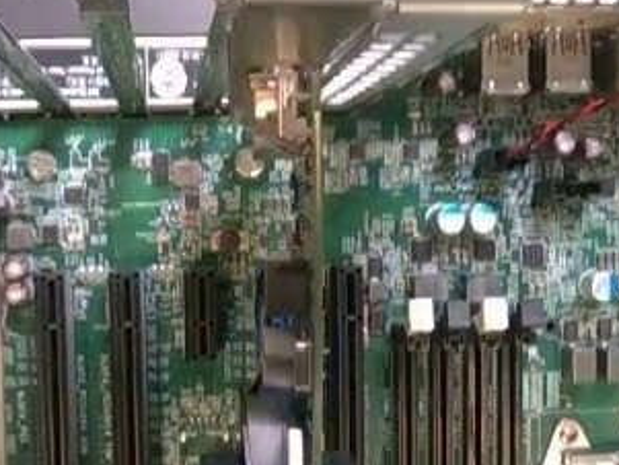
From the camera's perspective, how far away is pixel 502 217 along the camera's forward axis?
24.3 cm

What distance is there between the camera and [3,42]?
13.4cm

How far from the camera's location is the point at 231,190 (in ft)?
0.75

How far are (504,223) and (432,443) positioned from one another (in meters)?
0.07

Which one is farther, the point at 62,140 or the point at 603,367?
the point at 603,367

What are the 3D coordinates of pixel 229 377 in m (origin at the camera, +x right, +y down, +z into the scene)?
(-0.023, 0.041, 0.229)

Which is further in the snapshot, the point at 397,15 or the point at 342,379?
the point at 342,379

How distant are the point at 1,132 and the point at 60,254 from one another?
3.8cm

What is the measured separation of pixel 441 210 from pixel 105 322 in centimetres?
9.9

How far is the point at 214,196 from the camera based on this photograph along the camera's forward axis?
0.23 m

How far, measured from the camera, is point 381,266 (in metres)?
0.24

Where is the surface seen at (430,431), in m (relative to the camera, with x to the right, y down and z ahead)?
(0.035, 0.057, 0.237)

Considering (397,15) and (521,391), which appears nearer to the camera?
(397,15)

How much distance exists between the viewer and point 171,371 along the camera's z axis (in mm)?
227

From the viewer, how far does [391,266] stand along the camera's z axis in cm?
23.7

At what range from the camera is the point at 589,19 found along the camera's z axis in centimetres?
21.8

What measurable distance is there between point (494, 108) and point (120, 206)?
11.0cm
